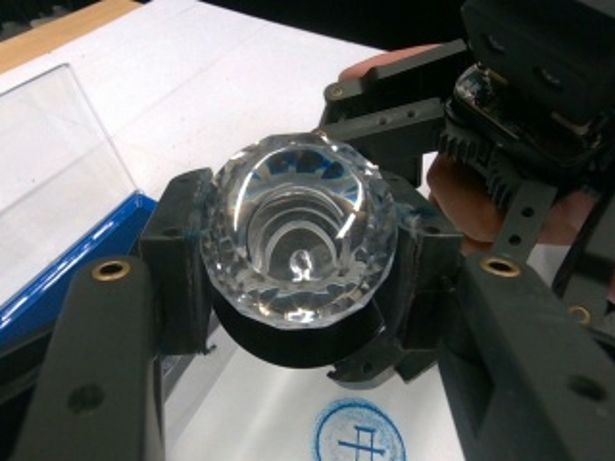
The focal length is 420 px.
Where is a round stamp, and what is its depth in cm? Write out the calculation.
Location: (358, 436)
Edges: (316, 430), (398, 430)
Size in the image = 398 − 316 = 82 px
True size ≈ 3.8 cm
Distance = focal length × true size / size in the image = 420 × 3.8 / 82 = 19.5 cm
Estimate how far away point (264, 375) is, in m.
0.205
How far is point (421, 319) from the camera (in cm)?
7.9
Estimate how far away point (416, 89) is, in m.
0.161
